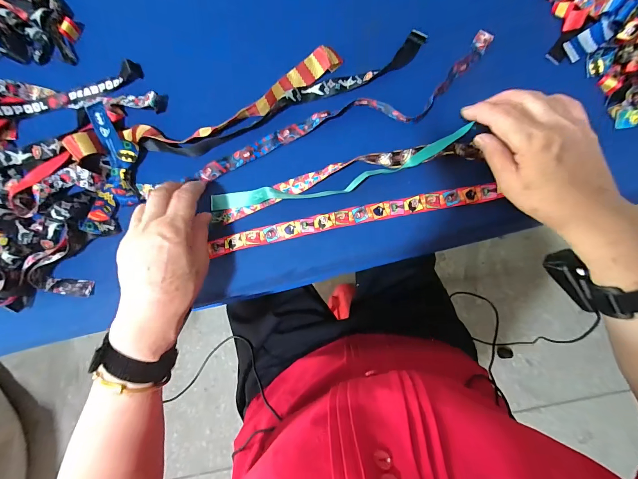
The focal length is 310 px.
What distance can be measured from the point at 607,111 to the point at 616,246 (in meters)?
0.213

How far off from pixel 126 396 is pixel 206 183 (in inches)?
9.08

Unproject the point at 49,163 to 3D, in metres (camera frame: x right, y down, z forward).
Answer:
(-0.322, -0.091, 0.370)

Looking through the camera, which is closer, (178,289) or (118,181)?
(178,289)

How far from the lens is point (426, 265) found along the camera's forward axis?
0.625m

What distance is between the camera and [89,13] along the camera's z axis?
407 millimetres

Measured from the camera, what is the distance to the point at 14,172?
0.389m

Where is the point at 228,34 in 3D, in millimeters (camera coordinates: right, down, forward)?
(-128, -291, 439)

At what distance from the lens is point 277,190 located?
1.213ft

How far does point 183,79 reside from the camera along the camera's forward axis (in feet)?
1.346

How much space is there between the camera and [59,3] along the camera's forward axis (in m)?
0.400

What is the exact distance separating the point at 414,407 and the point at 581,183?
0.239m

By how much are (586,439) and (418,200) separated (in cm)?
112.7

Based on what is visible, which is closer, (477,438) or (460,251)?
(477,438)

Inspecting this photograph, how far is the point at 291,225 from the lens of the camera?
1.197 feet

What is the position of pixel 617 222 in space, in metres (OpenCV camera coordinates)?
(0.253, -0.014, 0.261)

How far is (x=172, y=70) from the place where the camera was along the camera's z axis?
41.0 centimetres

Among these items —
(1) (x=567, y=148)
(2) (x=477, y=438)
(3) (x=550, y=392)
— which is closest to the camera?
(2) (x=477, y=438)

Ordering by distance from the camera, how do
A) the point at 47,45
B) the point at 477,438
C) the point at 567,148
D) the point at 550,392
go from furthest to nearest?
1. the point at 550,392
2. the point at 47,45
3. the point at 567,148
4. the point at 477,438

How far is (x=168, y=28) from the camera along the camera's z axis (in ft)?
1.381

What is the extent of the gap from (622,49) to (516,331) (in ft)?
3.034

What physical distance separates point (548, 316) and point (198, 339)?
3.975ft
